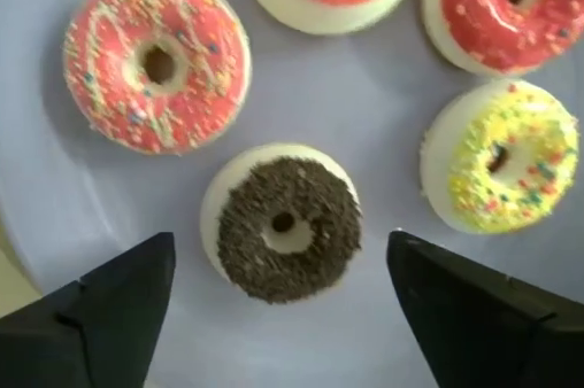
Toward the red donut at (496, 36), the yellow donut at (499, 153) must move in the image in this vertical direction: up.
For the pink donut at (156, 49) to line up with the gripper, a person would need to move it in this view to the right.
direction to move the pink donut at (156, 49) to reach the red donut at (496, 36), left or right: right
Along the image's vertical axis, the yellow donut at (499, 153) is displaced from the pink donut at (156, 49) in this direction: down.
Measured against the pink donut at (156, 49), the yellow donut at (499, 153) falls to the right in the image.
